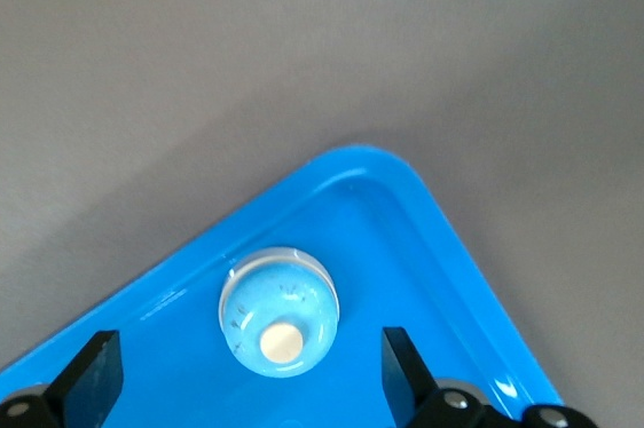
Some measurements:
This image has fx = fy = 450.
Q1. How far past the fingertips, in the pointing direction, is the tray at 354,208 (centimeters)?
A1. ~7.8 centimeters

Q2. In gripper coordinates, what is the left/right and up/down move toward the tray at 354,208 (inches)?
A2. right: 2.0 inches, up: 1.3 inches

